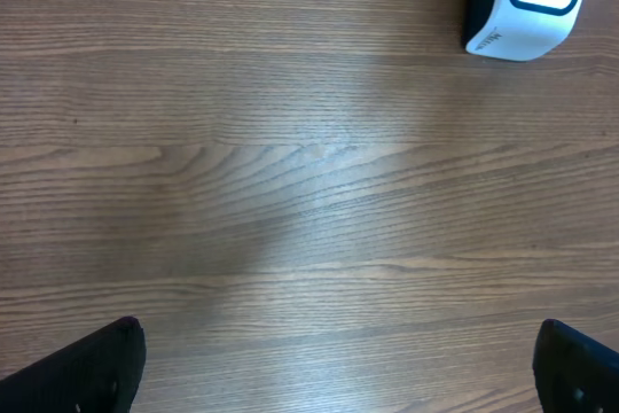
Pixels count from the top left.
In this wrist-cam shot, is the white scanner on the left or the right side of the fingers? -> right
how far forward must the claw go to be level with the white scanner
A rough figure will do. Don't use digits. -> twelve inches
